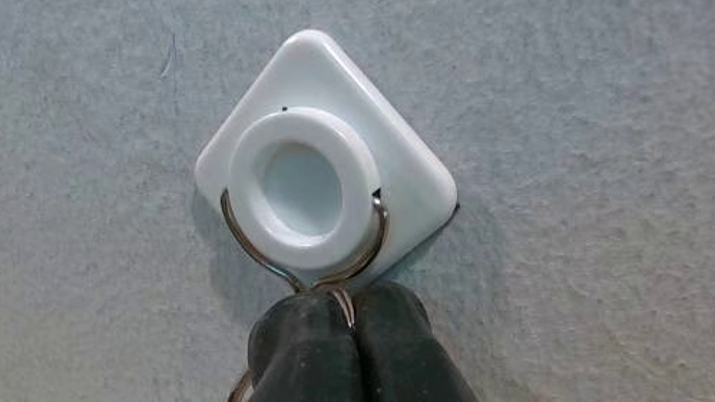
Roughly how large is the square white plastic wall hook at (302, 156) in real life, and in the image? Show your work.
Real span ≈ 4.0 cm
Edges: (246, 93), (397, 261)
Span in pixels = √((397 - 246)² + (261 - 93)²) = 226 px
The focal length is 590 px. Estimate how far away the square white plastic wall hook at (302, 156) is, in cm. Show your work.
Distance from the camera = focal length × real span / span in pixels = 590 × 4.0 / 226 = 10.4 cm
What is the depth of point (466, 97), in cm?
9.0
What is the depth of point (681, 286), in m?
0.085
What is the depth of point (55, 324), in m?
0.170
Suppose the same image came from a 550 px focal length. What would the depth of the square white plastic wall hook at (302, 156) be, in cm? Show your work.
Distance from the camera = focal length × real span / span in pixels = 550 × 4.0 / 226 = 9.7 cm
